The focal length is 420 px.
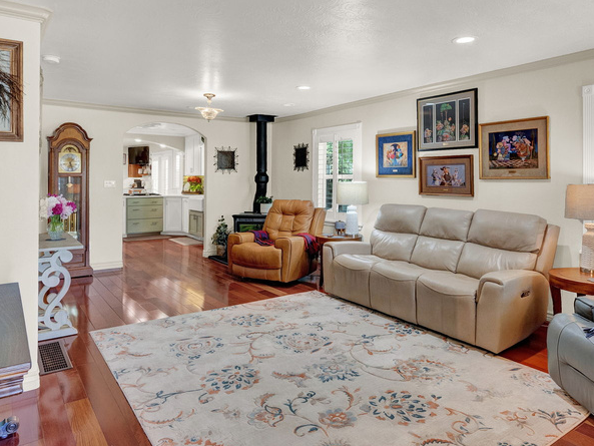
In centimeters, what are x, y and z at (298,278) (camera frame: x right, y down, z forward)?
(3, 72, 566)

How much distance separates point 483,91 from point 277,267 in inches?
127

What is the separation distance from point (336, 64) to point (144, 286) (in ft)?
12.0

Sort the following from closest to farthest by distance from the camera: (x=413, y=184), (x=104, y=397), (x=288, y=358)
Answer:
1. (x=104, y=397)
2. (x=288, y=358)
3. (x=413, y=184)

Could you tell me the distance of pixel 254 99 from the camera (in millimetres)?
5717

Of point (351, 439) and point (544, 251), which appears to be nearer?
point (351, 439)

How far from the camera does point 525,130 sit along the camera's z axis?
387cm

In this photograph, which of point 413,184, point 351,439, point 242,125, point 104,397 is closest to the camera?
point 351,439

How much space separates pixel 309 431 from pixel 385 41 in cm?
276

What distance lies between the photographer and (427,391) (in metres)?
2.71

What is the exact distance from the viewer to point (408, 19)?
107 inches

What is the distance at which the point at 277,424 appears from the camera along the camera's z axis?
2.41m

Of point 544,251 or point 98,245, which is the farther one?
point 98,245

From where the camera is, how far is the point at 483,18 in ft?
8.76

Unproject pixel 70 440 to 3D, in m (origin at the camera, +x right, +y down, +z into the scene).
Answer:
(-1.17, 1.12, 2.32)

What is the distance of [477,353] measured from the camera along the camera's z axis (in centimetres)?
328

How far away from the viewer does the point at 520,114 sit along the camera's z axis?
3900mm

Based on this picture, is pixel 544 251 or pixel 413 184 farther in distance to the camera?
pixel 413 184

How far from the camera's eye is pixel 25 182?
8.85ft

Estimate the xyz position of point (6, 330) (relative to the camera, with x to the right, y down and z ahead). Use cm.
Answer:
(-111, 41, 171)

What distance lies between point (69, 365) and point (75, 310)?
1.51 metres

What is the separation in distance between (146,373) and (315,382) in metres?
1.18

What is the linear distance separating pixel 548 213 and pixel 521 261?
0.58 metres
